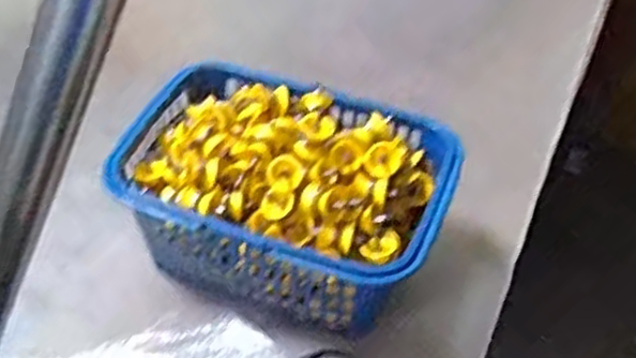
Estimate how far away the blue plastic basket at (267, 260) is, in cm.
58.8
